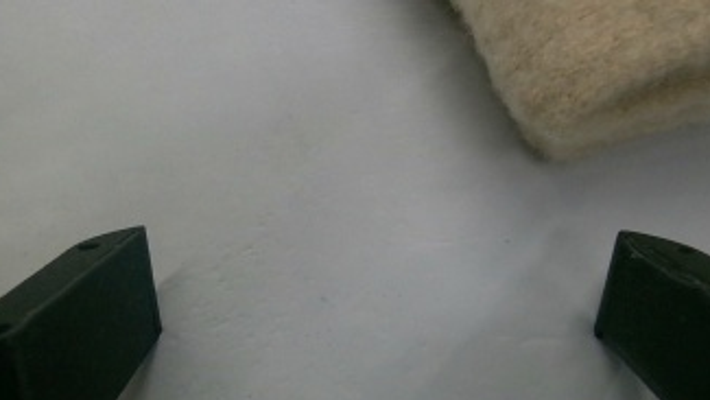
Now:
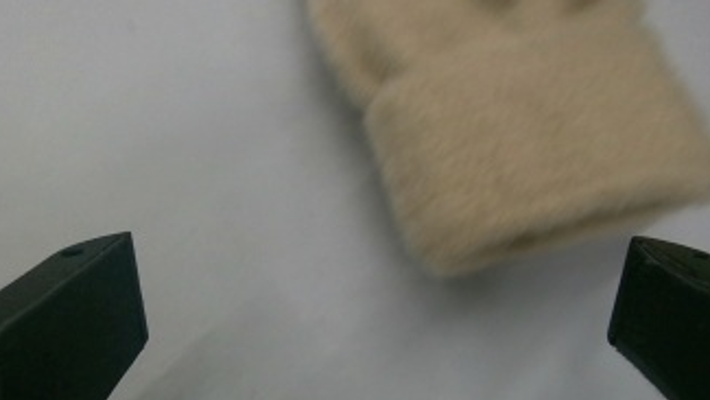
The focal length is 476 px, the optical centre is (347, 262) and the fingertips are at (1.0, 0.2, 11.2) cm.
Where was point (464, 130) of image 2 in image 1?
out of view
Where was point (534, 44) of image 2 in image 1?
out of view
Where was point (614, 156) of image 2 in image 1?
out of view
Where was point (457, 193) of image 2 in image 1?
[585, 23]
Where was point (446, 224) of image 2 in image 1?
[570, 65]
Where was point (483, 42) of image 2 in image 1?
out of view
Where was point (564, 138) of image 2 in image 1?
out of view
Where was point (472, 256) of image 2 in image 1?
[607, 106]
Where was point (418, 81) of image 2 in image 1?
out of view
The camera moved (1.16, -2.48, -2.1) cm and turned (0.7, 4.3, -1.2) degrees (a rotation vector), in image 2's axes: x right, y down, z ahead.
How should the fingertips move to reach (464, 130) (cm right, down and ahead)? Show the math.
Match in image 1: out of view, so can't triangulate
Estimated depth ≈ 11.7 cm
Right of the camera = (x − centre x) × depth / focal length = (464 − 347) × 11.7 / 476 = 2.9 cm
Down from the camera = (y − centre y) × depth / focal length = (130 − 262) × 11.7 / 476 = -3.2 cm
From the fingertips = (right, down, depth) − fingertips = (2.9, -3.2, 11.7) − (1.0, 0.2, 11.2) = (1.9, -3.4, 0.5) cm
Between the fingers? no
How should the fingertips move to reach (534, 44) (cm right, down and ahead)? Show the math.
Match in image 1: out of view, so can't triangulate
Estimated depth ≈ 12.9 cm
Right of the camera = (x − centre x) × depth / focal length = (534 − 347) × 12.9 / 476 = 5.1 cm
Down from the camera = (y − centre y) × depth / focal length = (44 − 262) × 12.9 / 476 = -5.9 cm
From the fingertips = (right, down, depth) − fingertips = (5.1, -5.9, 12.9) − (1.0, 0.2, 11.2) = (4.1, -6.1, 1.7) cm
Between the fingers? no
